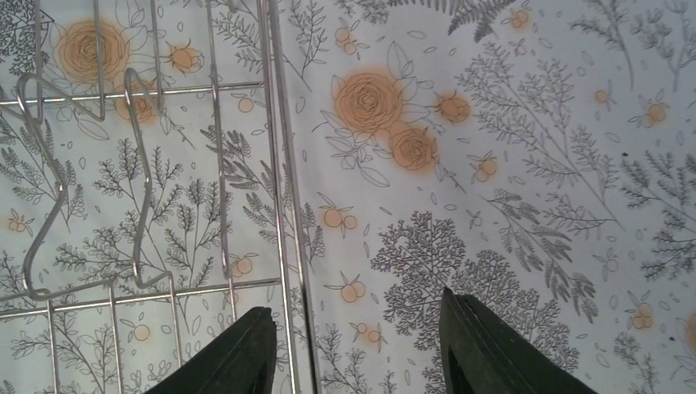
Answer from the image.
(1) Pixel (611, 206) — depth?
(A) 3 centimeters
(B) 11 centimeters
(C) 24 centimeters
(D) 5 centimeters
Solution: (C) 24 centimeters
(2) What distance is pixel (291, 160) from the camera at?
(A) 15 centimeters
(B) 22 centimeters
Solution: (B) 22 centimeters
(3) Could you estimate how far pixel (605, 251) is from the camera?
(A) 23 centimeters
(B) 13 centimeters
(C) 7 centimeters
Solution: (A) 23 centimeters
(4) what is distance of pixel (629, 79) to the camera
(A) 5 centimeters
(B) 11 centimeters
(C) 2 centimeters
(D) 25 centimeters
Solution: (D) 25 centimeters
